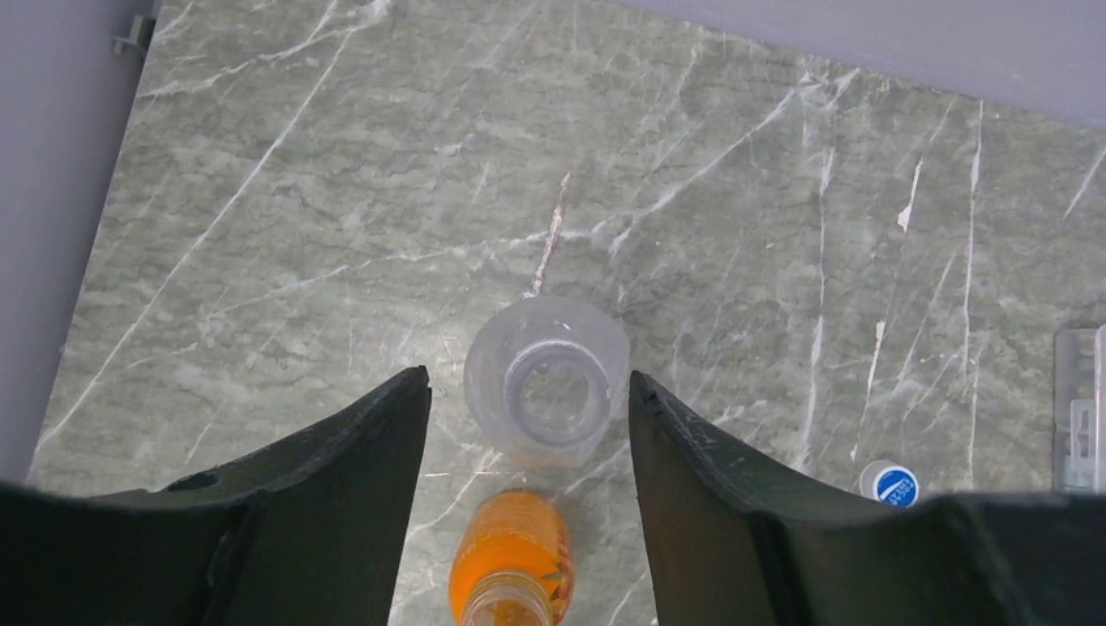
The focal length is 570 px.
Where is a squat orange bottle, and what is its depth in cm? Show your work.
Position in the image: (513, 564)
Edge pixels: (455, 558), (570, 558)
Apparent span = 570 - 455 = 115 px
True span ≈ 5.8 cm
Distance = focal length * true span / apparent span = 570 * 5.8 / 115 = 28.7 cm
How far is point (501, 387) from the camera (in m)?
0.35
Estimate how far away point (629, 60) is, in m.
0.37
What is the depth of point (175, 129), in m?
0.36
